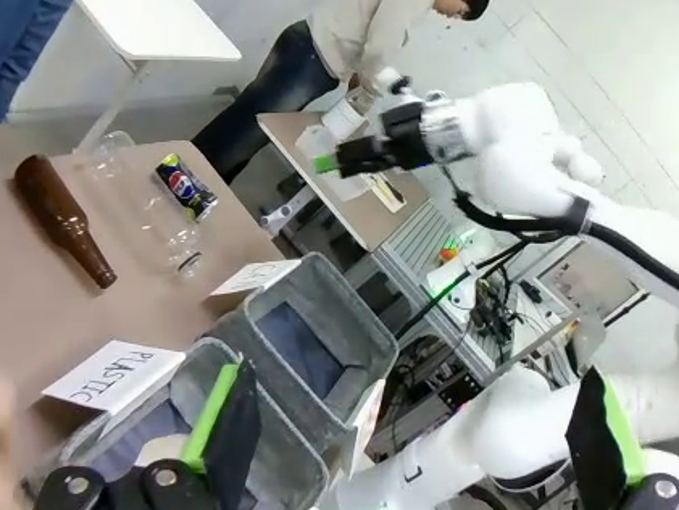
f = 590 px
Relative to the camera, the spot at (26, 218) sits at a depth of 67 cm.
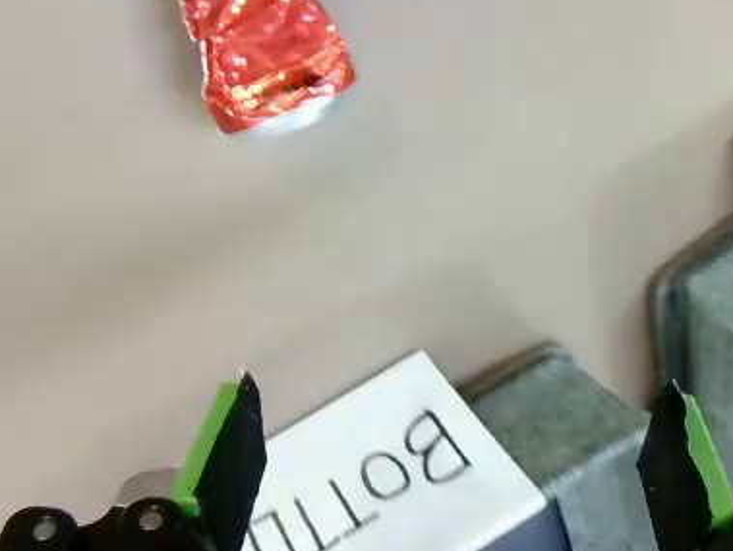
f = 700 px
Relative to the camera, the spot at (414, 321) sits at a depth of 33 cm.
